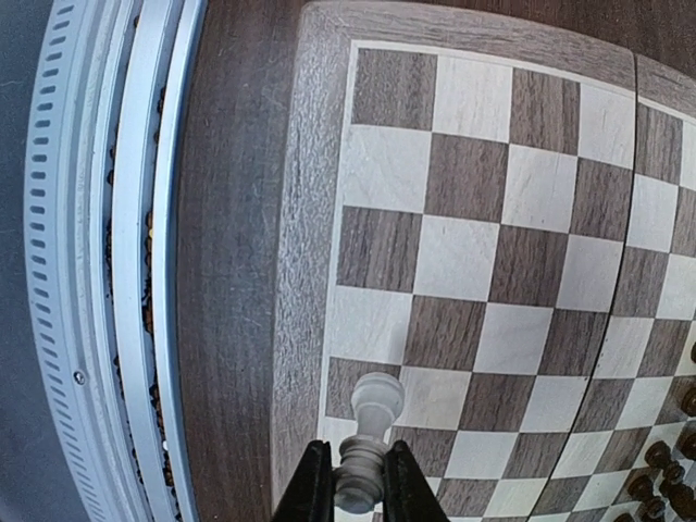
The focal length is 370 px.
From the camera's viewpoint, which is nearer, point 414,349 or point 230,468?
point 414,349

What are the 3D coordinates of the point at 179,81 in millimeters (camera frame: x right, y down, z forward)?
(-87, -88, 156)

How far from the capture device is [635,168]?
11.9 centimetres

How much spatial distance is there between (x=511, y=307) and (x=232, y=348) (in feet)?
0.442

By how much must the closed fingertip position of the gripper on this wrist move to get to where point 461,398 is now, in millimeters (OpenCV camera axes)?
(44, 5, 53)

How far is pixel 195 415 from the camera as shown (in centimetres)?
19.1

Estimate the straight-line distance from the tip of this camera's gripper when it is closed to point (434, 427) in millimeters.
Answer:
69

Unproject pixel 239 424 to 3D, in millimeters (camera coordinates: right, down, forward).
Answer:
(-65, 94, 189)

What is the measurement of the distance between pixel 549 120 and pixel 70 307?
275mm

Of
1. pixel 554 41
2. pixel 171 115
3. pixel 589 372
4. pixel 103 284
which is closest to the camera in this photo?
pixel 554 41

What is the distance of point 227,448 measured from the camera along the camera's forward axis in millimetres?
193

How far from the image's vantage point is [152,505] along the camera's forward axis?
0.216 metres

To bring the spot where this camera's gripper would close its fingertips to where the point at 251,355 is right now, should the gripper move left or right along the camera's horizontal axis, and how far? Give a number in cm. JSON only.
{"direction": "left", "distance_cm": 5.3}

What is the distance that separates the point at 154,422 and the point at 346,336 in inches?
6.04

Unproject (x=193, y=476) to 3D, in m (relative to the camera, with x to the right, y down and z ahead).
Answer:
(-0.108, 0.147, 0.203)

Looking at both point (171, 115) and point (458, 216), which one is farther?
point (171, 115)

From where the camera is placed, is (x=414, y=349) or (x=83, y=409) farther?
(x=83, y=409)

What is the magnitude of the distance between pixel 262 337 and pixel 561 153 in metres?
0.157

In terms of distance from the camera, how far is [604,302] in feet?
0.428

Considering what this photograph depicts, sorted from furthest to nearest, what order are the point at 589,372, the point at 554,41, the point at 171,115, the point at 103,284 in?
the point at 103,284 > the point at 171,115 > the point at 589,372 > the point at 554,41

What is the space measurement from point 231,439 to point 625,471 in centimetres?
23.2

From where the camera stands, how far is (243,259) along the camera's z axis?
0.170m

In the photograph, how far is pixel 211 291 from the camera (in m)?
0.175

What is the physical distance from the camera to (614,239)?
125 mm

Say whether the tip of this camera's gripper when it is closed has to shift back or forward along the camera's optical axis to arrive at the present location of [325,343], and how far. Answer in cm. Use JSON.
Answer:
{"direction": "forward", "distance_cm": 5.4}

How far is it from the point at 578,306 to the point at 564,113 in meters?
0.077

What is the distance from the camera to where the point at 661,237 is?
0.123m
